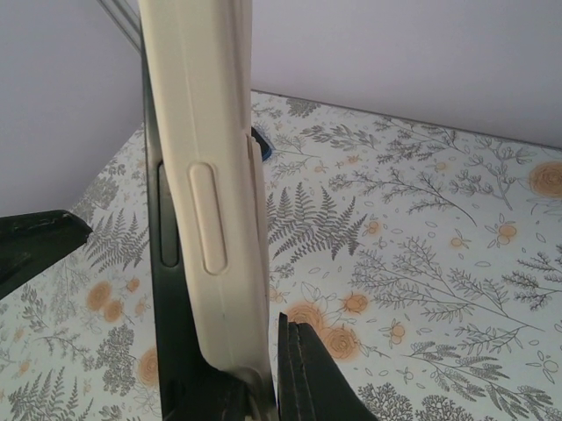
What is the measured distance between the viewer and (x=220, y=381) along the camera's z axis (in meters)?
0.064

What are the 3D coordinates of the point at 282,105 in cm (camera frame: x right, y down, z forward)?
(0.1, -15.2, 54.7)

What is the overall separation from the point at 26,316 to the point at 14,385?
0.317ft

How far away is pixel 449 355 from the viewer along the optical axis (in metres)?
0.305

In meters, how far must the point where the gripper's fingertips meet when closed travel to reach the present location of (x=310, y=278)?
0.296

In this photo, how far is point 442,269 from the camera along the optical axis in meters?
0.343

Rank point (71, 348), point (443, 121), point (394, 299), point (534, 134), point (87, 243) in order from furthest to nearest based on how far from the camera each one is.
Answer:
point (87, 243) → point (71, 348) → point (443, 121) → point (534, 134) → point (394, 299)

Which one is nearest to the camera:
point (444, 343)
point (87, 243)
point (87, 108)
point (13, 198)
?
point (444, 343)

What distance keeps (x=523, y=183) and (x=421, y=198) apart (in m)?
0.089

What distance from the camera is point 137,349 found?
0.419 m

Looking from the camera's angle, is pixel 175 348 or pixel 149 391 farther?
pixel 149 391

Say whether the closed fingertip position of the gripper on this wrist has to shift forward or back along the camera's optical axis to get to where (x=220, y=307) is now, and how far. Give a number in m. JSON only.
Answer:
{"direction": "back", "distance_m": 0.033}

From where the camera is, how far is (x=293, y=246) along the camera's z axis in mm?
414

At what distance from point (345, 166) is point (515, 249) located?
0.190 meters

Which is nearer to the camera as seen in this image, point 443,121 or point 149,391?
point 149,391

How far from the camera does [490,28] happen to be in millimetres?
309

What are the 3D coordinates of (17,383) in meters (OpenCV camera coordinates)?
(-0.339, 0.223, 0.460)

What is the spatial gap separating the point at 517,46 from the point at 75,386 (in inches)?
21.96

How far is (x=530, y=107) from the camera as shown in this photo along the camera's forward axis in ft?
1.147

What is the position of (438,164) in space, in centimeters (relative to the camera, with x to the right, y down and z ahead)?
(16.3, -4.8, 40.1)

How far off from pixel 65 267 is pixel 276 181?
1.134 feet

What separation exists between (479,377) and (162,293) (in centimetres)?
30.3

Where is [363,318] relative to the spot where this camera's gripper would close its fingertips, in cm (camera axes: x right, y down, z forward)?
(7.8, 6.4, 25.0)

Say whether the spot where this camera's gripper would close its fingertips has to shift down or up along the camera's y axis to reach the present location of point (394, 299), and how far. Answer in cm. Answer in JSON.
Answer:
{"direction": "down", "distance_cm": 4.6}

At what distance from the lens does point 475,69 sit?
34.8 cm

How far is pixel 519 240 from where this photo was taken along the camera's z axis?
33.2 cm

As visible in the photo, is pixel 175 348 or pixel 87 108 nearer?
pixel 175 348
